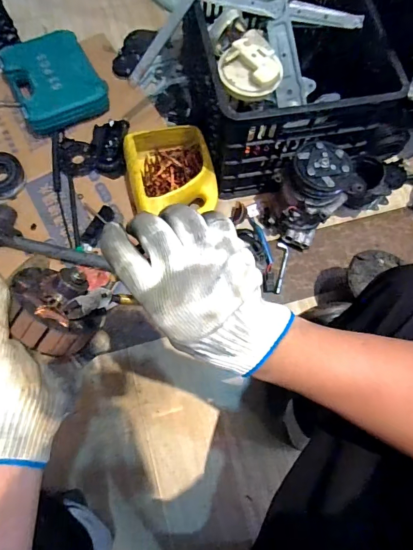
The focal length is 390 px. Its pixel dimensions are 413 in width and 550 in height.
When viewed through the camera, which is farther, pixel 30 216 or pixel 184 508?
pixel 30 216

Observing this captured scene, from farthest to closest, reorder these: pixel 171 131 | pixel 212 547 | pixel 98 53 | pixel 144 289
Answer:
pixel 98 53
pixel 171 131
pixel 212 547
pixel 144 289

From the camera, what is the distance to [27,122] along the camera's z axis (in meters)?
0.936

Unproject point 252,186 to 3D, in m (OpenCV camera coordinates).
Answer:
(0.108, -0.207, 0.904)

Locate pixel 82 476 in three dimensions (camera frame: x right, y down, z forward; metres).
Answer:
(-0.230, 0.374, 0.713)

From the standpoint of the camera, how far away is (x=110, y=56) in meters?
1.056

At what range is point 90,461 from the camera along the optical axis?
0.723 metres

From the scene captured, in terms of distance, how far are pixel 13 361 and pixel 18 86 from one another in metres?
0.935

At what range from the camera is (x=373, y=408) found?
289 mm

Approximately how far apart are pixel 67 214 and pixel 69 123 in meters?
0.229

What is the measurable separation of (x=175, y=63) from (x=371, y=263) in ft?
2.448

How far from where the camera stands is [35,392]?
28.5 cm

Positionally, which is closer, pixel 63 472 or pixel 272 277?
pixel 63 472

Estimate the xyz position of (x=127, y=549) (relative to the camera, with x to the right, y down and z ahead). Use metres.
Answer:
(-0.141, 0.493, 0.691)

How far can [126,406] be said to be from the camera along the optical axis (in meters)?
0.764

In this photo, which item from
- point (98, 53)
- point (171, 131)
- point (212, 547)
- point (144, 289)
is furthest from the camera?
point (98, 53)

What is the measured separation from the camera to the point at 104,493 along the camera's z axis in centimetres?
71.4

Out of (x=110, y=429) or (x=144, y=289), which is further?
(x=110, y=429)

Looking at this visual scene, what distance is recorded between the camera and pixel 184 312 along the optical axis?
0.926 ft

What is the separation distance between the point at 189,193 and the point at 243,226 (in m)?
0.154

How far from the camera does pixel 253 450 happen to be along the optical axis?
756 millimetres

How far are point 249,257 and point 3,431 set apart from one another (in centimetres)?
22.2

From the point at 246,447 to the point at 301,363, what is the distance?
0.523 m
